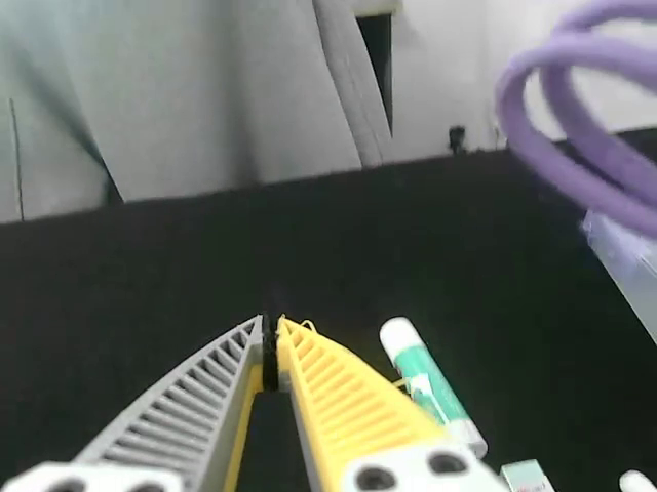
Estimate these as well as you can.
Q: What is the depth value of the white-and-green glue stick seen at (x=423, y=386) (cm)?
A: Its depth is about 23.1 cm.
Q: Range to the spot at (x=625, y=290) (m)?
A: Its depth is about 0.299 m.
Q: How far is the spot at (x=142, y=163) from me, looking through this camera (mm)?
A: About 472 mm.
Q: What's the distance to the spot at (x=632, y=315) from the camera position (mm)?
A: Estimated at 283 mm.
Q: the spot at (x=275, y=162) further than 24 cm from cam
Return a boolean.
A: true
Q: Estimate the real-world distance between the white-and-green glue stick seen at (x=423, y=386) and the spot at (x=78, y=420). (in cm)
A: Just about 18.9 cm.
